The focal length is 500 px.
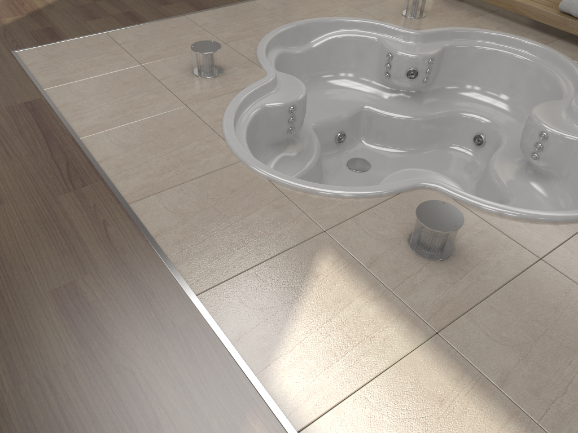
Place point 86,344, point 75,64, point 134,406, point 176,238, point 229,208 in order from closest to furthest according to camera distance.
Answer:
point 134,406, point 86,344, point 176,238, point 229,208, point 75,64

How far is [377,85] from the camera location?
320cm

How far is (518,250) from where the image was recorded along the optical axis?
1653 mm

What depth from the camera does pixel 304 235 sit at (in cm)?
168

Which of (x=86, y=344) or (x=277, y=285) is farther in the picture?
(x=277, y=285)

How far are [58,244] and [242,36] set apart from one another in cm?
177

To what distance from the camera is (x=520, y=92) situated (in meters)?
3.01

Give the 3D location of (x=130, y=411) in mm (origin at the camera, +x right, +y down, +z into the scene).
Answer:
(-383, 471, 1208)

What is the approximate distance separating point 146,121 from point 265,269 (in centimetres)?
101

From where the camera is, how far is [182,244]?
5.34 ft

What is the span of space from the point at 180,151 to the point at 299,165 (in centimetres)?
79

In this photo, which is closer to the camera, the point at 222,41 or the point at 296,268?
the point at 296,268

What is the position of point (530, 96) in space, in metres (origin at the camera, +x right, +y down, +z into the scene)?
(1.43, -0.71, 2.95)

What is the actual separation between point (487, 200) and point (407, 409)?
893mm

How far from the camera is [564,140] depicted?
90.9 inches

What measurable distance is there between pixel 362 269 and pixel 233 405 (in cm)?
58

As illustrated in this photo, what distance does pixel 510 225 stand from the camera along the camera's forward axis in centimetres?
175

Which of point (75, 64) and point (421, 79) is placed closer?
point (75, 64)

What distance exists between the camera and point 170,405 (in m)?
1.22

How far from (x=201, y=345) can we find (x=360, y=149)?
83.5 inches

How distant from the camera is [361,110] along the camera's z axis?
313cm

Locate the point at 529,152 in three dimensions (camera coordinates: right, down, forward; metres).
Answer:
(1.19, -0.32, 2.48)

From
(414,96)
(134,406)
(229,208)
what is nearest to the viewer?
(134,406)
